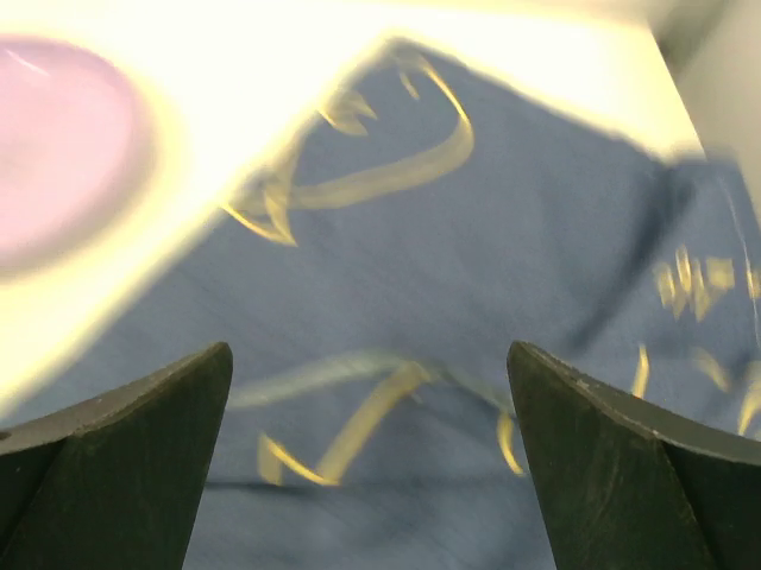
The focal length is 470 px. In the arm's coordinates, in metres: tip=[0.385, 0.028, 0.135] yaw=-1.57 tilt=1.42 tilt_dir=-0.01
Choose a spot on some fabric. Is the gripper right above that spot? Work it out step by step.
Fabric: at (445, 220)
Going straight down, the gripper lands at: (355, 436)
Offset right in the picture: about 0.057 m
Offset up in the picture: about 0.146 m
Picture right, in the arm's axes = (cos(yaw), sin(yaw)) = (cos(-1.57), sin(-1.57)) = (0.001, -1.000)
Picture up, in the arm's axes = (-sin(yaw), cos(yaw)) = (1.000, 0.001)
Move = offset right * picture right + offset up * picture up = 0.057 * (0.001, -1.000) + 0.146 * (1.000, 0.001) = (0.146, -0.057) m
New position = tip + move = (0.385, 0.028) + (0.146, -0.057) = (0.531, -0.029) m
Distance to move = sqrt(0.146^2 + (-0.057)^2) = 0.157 m
Lined up (within 0.02 m)? 0.157 >= 0.02, so no
